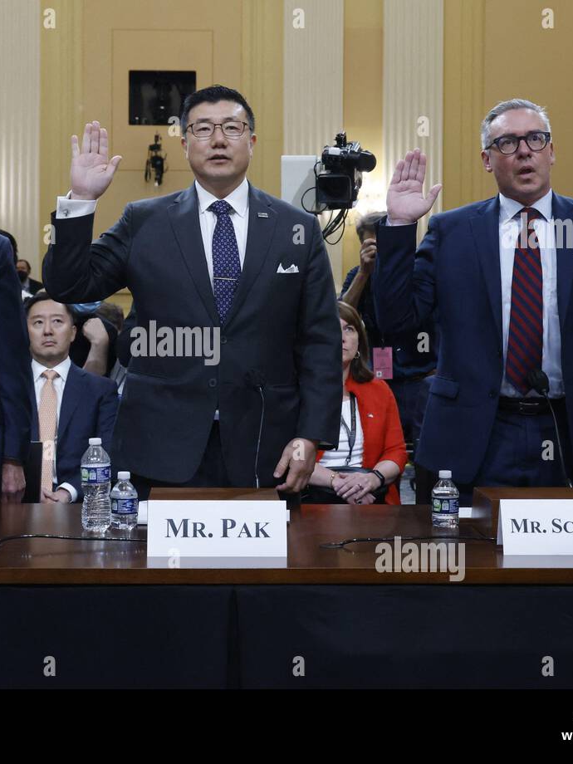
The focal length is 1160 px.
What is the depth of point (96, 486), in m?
2.36
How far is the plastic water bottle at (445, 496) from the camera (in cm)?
222.1
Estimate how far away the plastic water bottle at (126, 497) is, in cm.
220.3
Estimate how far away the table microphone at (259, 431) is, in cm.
237.8
